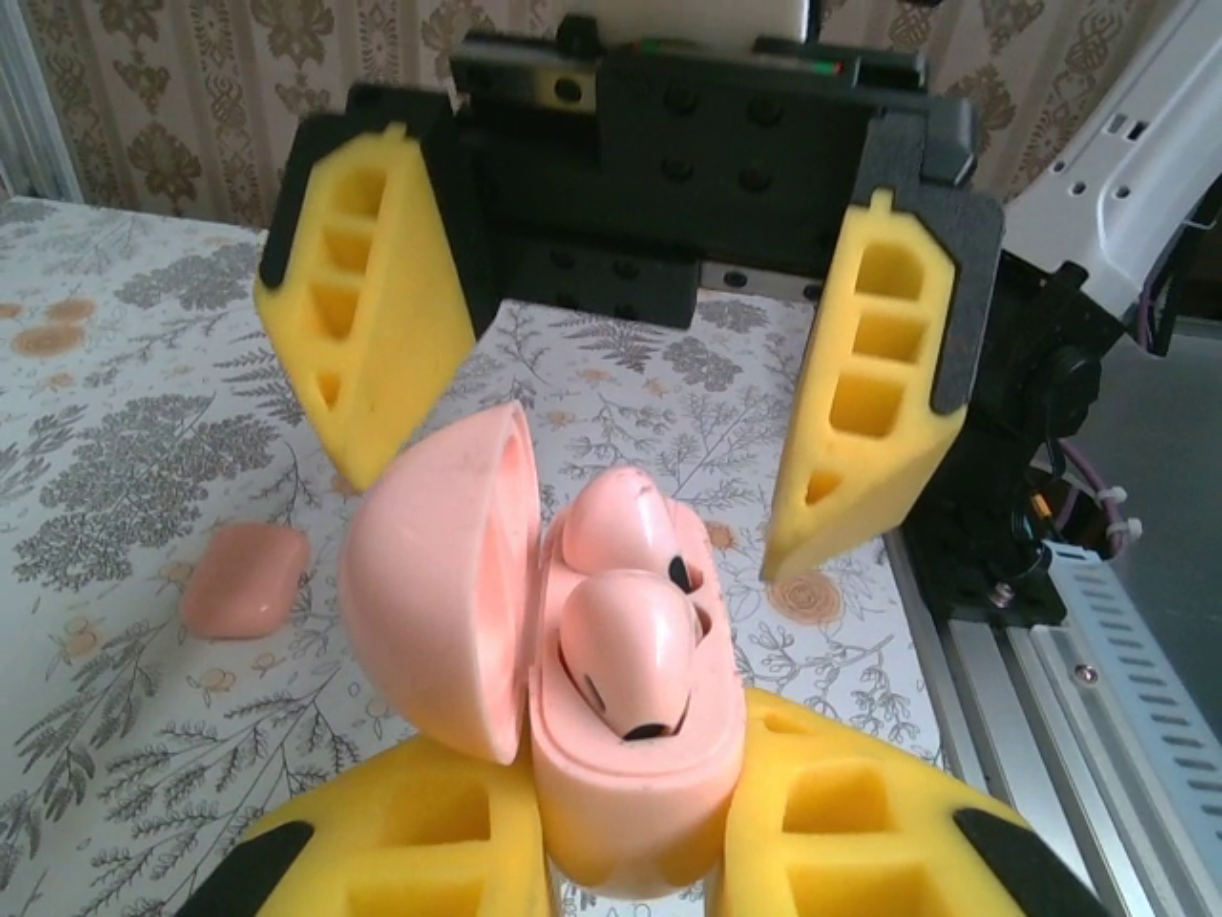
Q1. With the gripper camera view in mind, would the small pink block @ (239, 593) be wider than 10cm?
A) No B) Yes
A1. A)

Q2. Which horizontal direction in the frame leads the pink charging case @ (451, 587) to the small pink block @ (239, 593)?
A) right B) left
A2. B)

Q3. Which is it for the small pink block @ (239, 593) to reach the pink charging case @ (451, 587): farther from the camera, or closer to it?
A) closer B) farther
A3. A)

